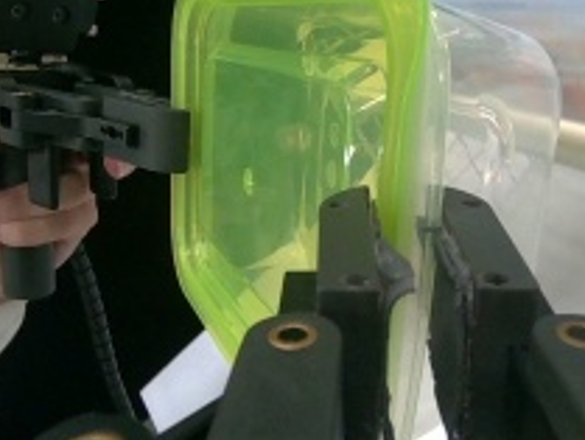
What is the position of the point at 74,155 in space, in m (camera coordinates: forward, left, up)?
(0.293, 0.101, 0.030)

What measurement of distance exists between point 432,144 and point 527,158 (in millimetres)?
73

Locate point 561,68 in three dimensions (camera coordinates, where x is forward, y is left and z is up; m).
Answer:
(0.205, -0.095, 0.053)

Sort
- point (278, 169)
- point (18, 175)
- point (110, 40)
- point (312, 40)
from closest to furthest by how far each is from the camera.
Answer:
point (312, 40) → point (278, 169) → point (18, 175) → point (110, 40)

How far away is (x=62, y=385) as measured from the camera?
1395 millimetres

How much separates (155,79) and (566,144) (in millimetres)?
1066

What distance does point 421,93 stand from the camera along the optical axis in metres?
0.091

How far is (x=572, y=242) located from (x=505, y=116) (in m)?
0.313

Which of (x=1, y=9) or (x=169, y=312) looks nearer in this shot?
(x=1, y=9)

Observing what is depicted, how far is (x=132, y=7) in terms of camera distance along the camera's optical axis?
1141 millimetres

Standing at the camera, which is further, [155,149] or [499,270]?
[155,149]

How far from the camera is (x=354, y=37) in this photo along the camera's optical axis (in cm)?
15.0

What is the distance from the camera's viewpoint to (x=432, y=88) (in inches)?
3.58

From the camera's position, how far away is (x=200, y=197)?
0.234m

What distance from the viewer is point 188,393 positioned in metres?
0.600

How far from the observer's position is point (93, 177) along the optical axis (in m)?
0.291

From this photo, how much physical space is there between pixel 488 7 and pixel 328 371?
0.186m

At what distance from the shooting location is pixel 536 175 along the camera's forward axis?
154 millimetres

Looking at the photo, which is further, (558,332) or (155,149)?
(155,149)

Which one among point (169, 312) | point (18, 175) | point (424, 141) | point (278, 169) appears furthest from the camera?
point (169, 312)

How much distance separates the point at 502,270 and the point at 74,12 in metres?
0.265

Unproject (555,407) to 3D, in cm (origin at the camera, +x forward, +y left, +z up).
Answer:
(6.0, -2.7, -1.9)

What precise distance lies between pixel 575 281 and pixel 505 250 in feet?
1.204
